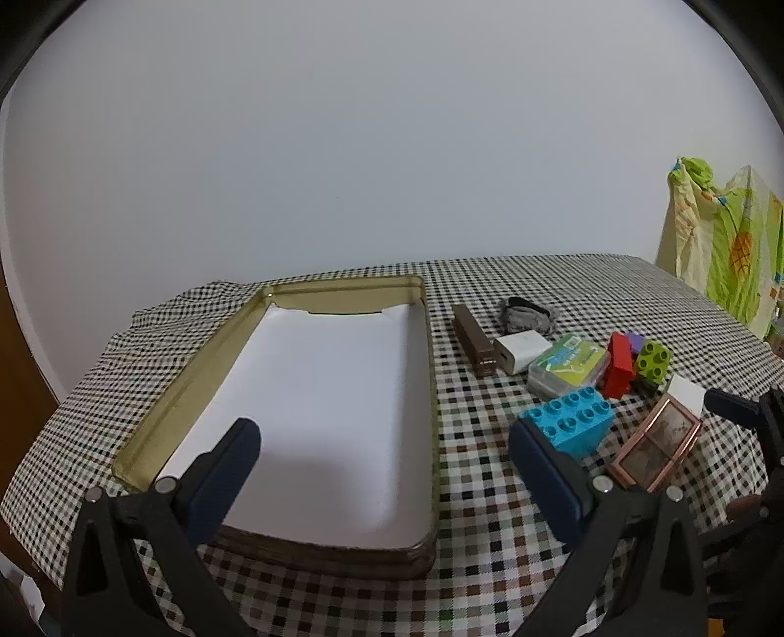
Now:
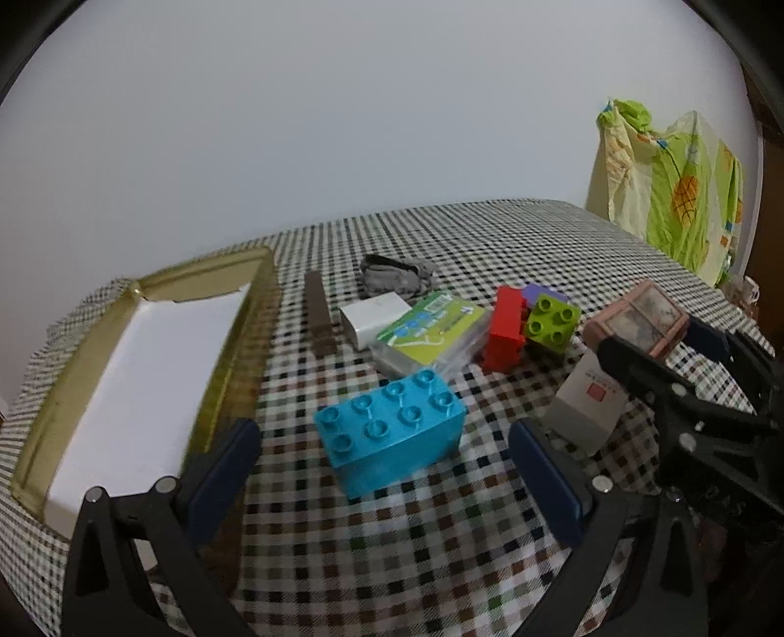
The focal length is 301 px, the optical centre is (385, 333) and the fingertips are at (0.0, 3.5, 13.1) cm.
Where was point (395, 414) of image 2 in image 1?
[575, 415]
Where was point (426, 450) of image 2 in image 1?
[587, 443]
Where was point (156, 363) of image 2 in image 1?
[303, 368]
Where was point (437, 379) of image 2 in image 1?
[595, 393]
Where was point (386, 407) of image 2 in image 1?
[568, 410]
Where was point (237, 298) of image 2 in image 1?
[385, 319]
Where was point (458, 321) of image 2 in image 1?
[590, 357]
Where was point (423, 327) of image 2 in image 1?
[567, 359]
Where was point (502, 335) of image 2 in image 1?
[622, 368]
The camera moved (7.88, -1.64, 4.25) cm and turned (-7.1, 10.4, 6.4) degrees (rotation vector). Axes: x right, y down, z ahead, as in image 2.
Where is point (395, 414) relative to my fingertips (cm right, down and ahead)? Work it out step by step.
Same point in image 1: (575, 415)
Lens distortion: too large to triangulate
Depth by eye ≈ 11.8 cm
Right of the camera = (x − centre x) × depth / focal length = (395 − 385) × 11.8 / 301 = 0.4 cm
Down from the camera = (y − centre y) × depth / focal length = (414 − 333) × 11.8 / 301 = 3.2 cm
Offset = (right, down, depth) − fingertips = (0.4, 3.2, 11.8) − (0.0, 3.5, 13.1) = (0.4, -0.3, -1.3) cm
Between the fingers? yes
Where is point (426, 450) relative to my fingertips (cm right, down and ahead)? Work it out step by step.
Same point in image 1: (587, 443)
Lens distortion: too large to triangulate
Depth by eye ≈ 12.2 cm
Right of the camera ≈ 1.8 cm
Down from the camera ≈ 5.1 cm
Offset = (right, down, depth) − fingertips = (1.8, 5.1, 12.2) − (0.0, 3.5, 13.1) = (1.8, 1.6, -0.9) cm
Between the fingers? maybe
